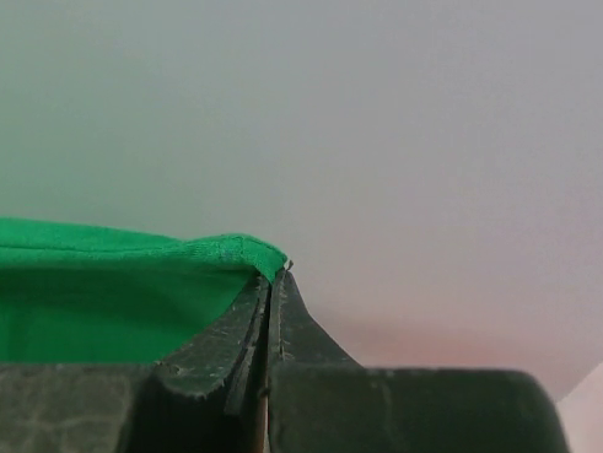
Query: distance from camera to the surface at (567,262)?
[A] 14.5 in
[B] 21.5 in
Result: [A]
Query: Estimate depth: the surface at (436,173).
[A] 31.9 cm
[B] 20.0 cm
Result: [A]
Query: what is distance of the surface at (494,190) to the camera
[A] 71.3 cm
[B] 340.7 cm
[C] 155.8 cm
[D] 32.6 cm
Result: [D]
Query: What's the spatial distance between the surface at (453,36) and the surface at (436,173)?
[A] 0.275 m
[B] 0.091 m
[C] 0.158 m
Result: [B]
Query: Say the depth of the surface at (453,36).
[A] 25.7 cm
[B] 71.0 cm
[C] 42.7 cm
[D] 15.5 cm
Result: [A]
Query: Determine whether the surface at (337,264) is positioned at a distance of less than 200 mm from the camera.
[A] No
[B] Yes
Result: [A]
